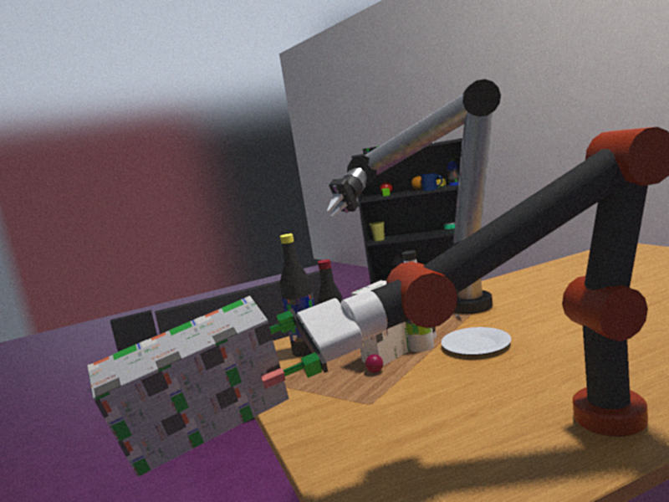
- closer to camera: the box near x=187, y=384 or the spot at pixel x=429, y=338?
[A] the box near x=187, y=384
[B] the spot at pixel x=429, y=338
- [A] the box near x=187, y=384
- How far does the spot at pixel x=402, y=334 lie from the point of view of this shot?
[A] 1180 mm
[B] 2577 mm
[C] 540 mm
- [A] 1180 mm
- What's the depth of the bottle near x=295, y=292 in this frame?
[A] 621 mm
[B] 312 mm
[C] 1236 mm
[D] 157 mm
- [C] 1236 mm
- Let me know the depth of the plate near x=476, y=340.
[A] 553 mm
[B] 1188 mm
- [B] 1188 mm
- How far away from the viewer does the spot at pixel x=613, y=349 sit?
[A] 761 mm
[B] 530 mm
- [A] 761 mm
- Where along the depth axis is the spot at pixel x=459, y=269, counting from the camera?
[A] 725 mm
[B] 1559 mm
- [A] 725 mm
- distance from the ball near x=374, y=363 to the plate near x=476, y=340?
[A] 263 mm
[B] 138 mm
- [A] 263 mm
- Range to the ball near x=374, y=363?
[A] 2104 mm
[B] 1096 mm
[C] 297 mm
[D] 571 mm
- [B] 1096 mm
